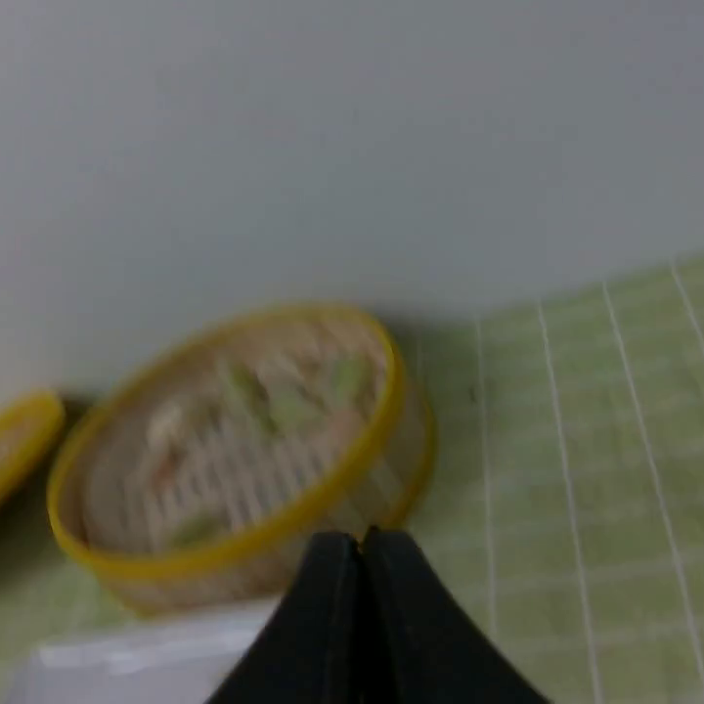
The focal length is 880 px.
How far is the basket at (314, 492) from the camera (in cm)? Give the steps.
True size ≈ 23.6 cm
Edge pixels: (70, 556), (405, 370)
Apparent size = √((405 − 70)² + (556 − 370)²) = 383 px
Depth = focal length × true size / apparent size = 880 × 23.6 / 383 = 54.2 cm
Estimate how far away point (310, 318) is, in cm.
67.1
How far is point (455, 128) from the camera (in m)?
0.58
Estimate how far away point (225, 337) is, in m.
0.69
